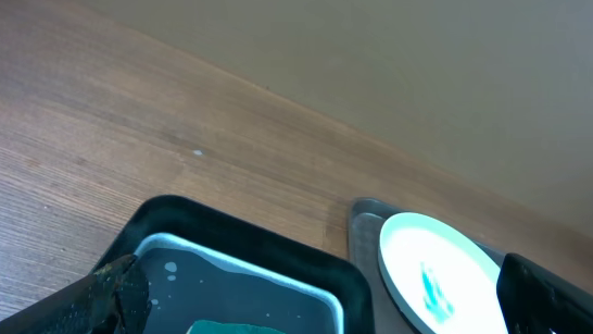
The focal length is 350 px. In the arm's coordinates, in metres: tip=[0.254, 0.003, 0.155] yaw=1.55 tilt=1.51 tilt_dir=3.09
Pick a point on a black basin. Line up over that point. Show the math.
Black basin: at (247, 251)
Spot straight below the gripper: below the image
Offset right in the image ≈ 0.006 m
Offset up in the image ≈ 0.141 m
Image right, in the arm's axes = (cos(yaw), sin(yaw)) = (cos(1.55), sin(1.55)) = (0.021, 1.000)
Image up, in the arm's axes = (-sin(yaw), cos(yaw)) = (-1.000, 0.021)
Move = offset right × image right + offset up × image up = 0.006 × (0.021, 1.000) + 0.141 × (-1.000, 0.021) = (-0.141, 0.009) m
Target = tip + move = (0.254, 0.003) + (-0.141, 0.009) = (0.113, 0.012) m
Length of the move = √((-0.141)² + 0.009²) = 0.141 m
Lined up already (within 0.02 m)? 0.141 ≥ 0.02, so no
